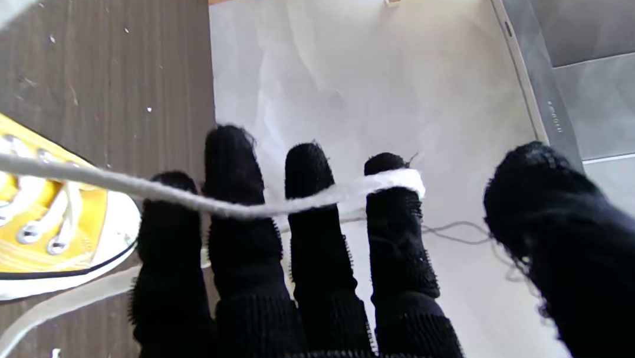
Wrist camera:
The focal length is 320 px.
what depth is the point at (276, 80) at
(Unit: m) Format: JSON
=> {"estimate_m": 0.572}
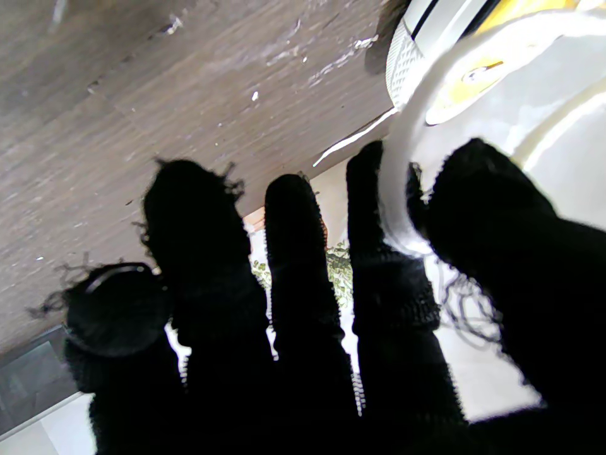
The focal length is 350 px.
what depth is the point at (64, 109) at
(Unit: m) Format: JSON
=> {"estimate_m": 0.110}
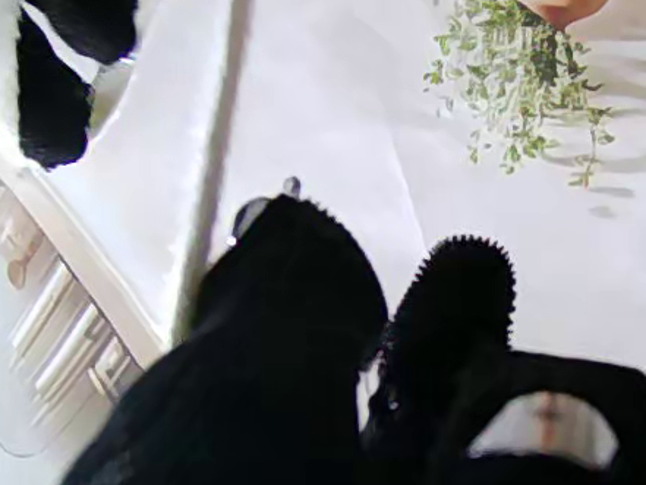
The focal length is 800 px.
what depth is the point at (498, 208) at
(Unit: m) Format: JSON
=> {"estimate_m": 0.564}
